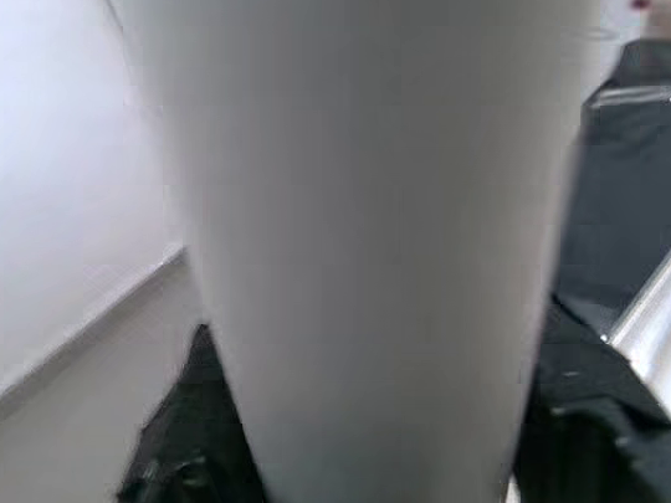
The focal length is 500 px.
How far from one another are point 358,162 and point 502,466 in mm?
44

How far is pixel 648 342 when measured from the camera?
0.971 feet

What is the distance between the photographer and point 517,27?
0.044 m

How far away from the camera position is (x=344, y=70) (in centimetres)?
4.4

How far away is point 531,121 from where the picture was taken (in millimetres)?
49

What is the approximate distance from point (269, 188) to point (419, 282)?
18 mm

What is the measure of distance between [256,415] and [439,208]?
1.21 inches

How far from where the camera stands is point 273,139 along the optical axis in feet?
0.154

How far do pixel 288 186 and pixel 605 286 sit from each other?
341 millimetres

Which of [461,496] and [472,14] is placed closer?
[472,14]

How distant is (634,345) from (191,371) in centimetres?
29.7

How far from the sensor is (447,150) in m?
0.048

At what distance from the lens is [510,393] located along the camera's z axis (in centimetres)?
5.9

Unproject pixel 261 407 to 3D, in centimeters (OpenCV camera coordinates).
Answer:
(-0.8, 1.7, 5.6)

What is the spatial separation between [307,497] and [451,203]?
39 mm

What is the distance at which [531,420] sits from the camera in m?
0.064

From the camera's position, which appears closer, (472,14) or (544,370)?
(472,14)

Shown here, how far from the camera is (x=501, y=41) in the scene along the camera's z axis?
0.044 meters

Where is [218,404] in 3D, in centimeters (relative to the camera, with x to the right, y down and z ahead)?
(-1.4, 1.9, 6.2)

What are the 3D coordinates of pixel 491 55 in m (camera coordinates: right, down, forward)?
(0.014, -0.017, 0.044)
